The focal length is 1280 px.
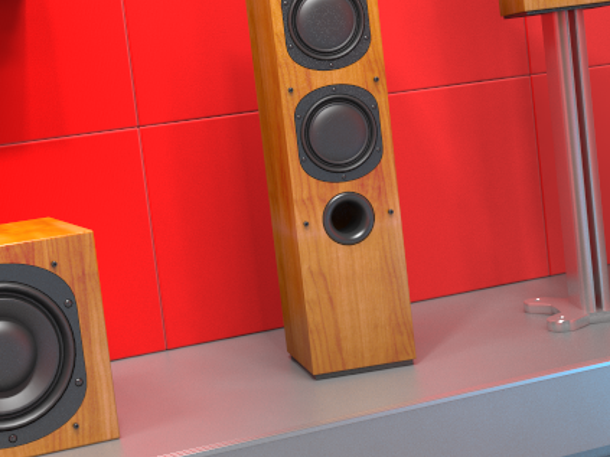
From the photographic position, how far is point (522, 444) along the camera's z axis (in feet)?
7.47

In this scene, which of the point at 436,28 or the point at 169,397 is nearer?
the point at 169,397

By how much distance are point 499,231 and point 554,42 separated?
654 millimetres

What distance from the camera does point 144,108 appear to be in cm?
277

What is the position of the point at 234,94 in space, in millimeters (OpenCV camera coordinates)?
(-159, -301, 2855)

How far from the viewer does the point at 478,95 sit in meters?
3.10

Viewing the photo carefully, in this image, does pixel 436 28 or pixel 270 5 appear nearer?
pixel 270 5

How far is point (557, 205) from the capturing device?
321 centimetres

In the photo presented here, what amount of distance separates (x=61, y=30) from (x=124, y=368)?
73cm

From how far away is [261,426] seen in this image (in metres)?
2.16

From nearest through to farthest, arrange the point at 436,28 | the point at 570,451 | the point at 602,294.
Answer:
the point at 570,451, the point at 602,294, the point at 436,28

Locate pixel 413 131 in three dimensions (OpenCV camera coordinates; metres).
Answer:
(0.25, -0.23, 3.04)

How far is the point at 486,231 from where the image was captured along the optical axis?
3.14m

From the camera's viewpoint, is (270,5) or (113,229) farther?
(113,229)

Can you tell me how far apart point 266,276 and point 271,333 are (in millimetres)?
132

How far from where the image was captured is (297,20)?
7.69 feet

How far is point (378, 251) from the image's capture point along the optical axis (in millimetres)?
2424

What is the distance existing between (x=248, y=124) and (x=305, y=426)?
3.10 ft

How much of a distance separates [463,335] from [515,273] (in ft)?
1.81

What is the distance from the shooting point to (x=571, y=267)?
2.72m

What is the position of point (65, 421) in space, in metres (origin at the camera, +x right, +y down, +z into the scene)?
(-0.40, 0.32, 2.13)

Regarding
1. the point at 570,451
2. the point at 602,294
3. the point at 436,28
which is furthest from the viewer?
the point at 436,28

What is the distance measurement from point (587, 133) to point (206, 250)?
858 millimetres
